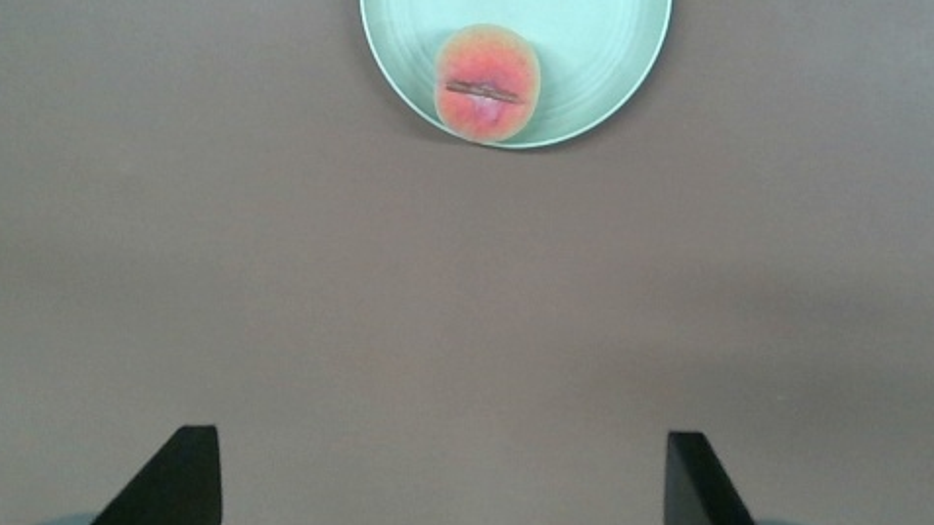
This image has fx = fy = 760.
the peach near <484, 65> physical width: 7.1 centimeters
